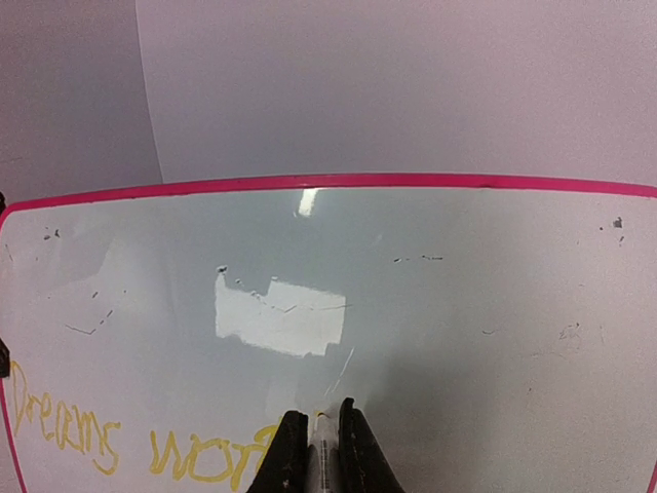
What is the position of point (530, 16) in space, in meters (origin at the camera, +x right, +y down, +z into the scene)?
(0.270, -0.297, 0.334)

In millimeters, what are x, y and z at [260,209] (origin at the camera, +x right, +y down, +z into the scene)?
(-26, -17, 150)

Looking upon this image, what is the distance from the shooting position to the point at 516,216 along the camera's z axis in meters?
0.135

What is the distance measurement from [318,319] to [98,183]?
0.738 m

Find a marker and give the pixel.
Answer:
(326, 457)

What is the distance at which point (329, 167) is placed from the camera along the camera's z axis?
1.962 feet

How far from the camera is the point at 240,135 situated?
651 millimetres

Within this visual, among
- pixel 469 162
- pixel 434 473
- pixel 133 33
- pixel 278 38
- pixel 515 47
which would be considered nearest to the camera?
pixel 434 473

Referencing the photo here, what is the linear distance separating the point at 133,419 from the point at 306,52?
0.543 m

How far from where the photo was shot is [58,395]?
0.521 ft

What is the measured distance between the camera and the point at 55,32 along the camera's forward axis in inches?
18.39

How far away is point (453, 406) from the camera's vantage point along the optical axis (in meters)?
0.132

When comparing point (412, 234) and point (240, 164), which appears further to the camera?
point (240, 164)

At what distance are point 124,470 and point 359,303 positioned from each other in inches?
6.30

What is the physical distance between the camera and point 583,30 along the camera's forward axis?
1.003 ft

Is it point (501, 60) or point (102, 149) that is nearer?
point (501, 60)

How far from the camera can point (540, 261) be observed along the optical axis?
132mm
